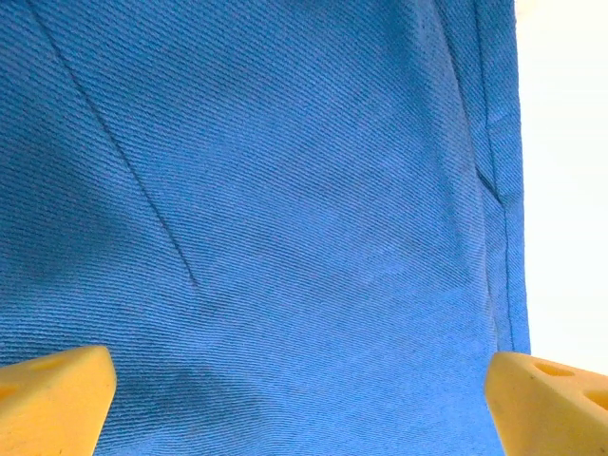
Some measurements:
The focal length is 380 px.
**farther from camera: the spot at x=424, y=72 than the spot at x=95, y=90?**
Yes.

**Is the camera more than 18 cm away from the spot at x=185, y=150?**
No.

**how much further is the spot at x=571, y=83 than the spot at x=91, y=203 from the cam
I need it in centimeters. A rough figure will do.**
7

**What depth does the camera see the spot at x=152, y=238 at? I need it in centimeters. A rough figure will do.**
13

